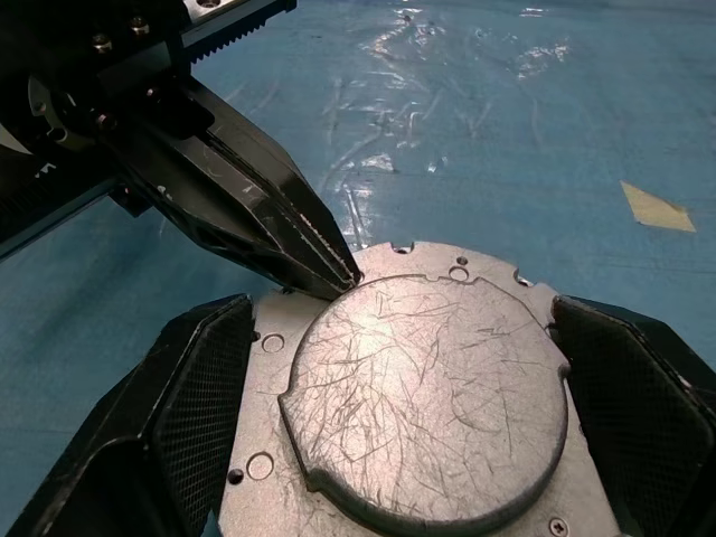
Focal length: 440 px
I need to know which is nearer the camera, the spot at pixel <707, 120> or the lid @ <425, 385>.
lid @ <425, 385>

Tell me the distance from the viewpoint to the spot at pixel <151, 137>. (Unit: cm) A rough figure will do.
10

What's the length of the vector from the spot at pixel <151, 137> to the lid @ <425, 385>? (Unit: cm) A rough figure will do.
8

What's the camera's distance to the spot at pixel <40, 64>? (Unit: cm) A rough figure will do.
9

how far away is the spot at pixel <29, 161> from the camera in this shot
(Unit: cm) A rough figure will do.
11

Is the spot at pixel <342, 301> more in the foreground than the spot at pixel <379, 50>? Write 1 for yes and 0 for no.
1

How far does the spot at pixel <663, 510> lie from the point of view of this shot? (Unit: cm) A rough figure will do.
6

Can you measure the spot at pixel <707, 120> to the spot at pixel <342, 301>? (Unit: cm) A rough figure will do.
27

